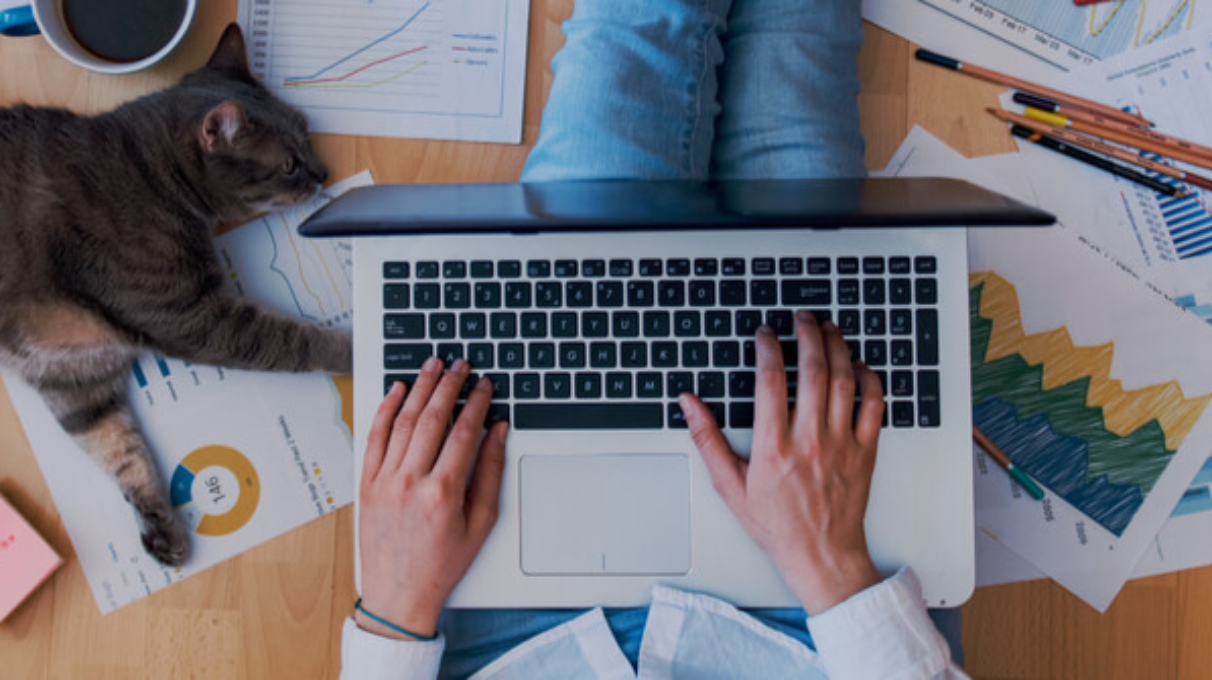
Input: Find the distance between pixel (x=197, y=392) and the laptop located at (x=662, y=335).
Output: Looks like 348 millimeters.
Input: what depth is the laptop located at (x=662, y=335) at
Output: Estimated at 793 millimeters.
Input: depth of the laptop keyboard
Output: About 793 millimeters from the camera.
